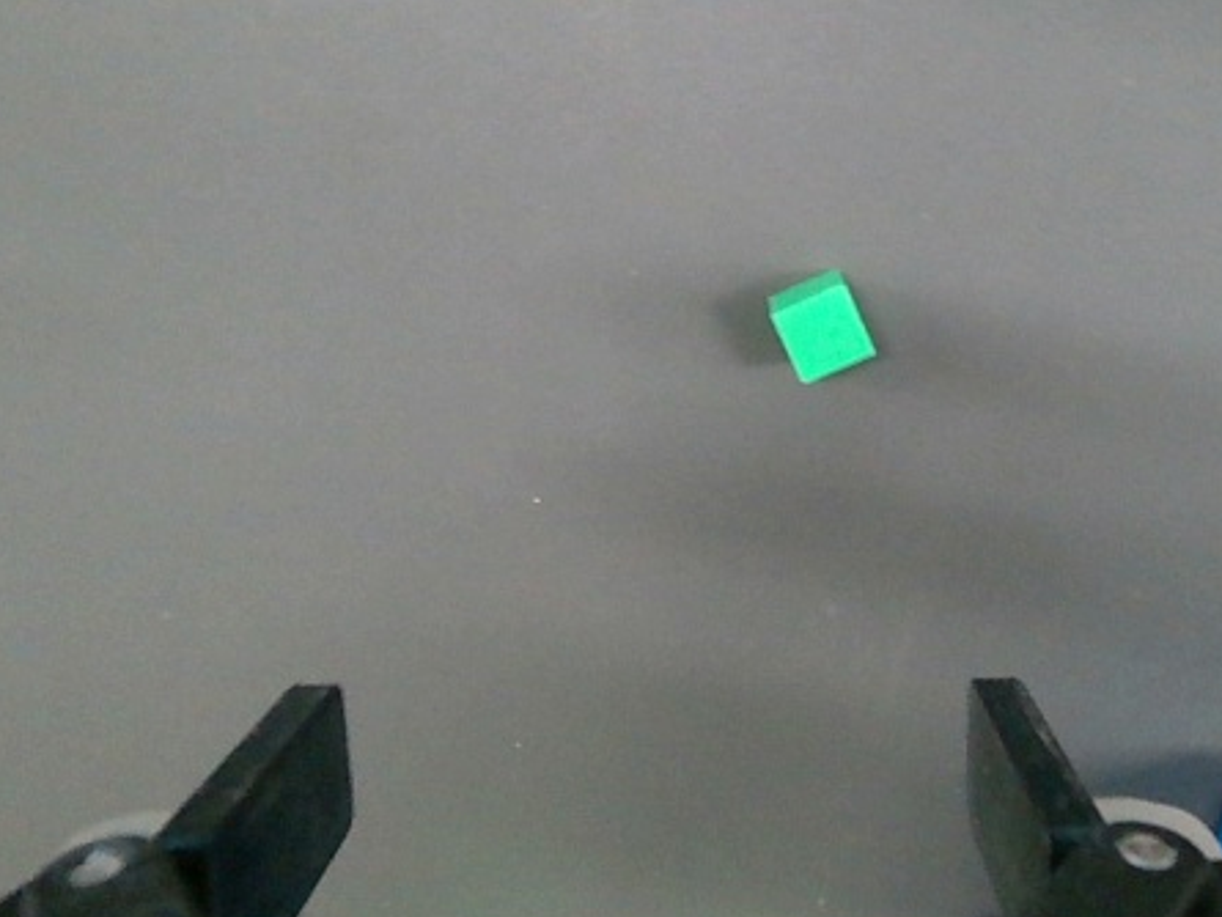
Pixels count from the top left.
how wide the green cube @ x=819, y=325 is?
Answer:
Around 3.5 centimeters, I'd say.
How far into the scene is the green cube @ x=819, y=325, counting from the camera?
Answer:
47.5 centimeters.
